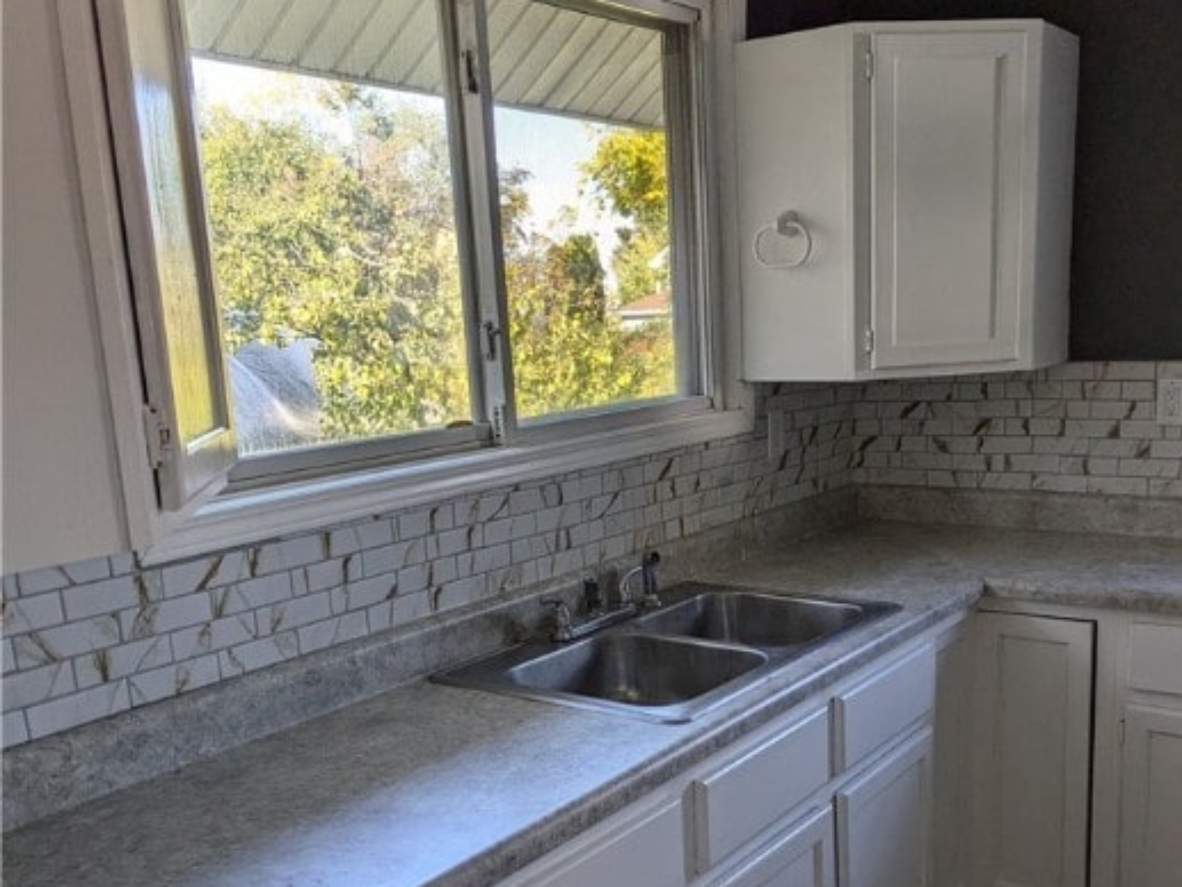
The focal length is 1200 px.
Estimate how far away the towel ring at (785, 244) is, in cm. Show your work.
Edge pixels: (751, 240), (812, 241)
True span ≈ 13.5 cm
Span in pixels = sqrt((812 - 751)^2 + (241 - 240)^2) = 61 px
Depth = focal length * true span / span in pixels = 1200 * 13.5 / 61 = 265.6 cm
